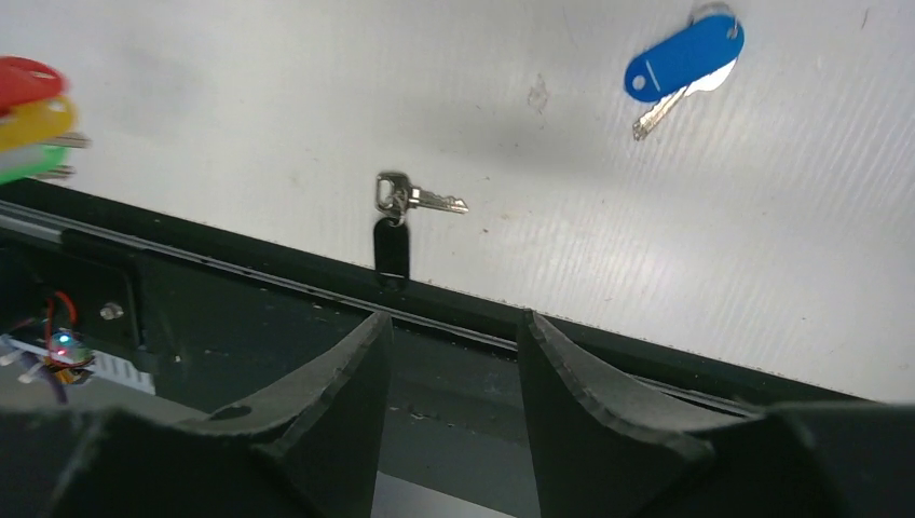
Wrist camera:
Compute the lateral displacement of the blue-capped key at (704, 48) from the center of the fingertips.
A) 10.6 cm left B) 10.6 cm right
B
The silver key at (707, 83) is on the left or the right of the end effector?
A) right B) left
A
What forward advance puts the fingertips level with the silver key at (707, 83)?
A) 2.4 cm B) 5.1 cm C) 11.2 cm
C
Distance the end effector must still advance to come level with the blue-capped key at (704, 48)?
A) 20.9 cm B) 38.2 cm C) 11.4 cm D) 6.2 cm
C
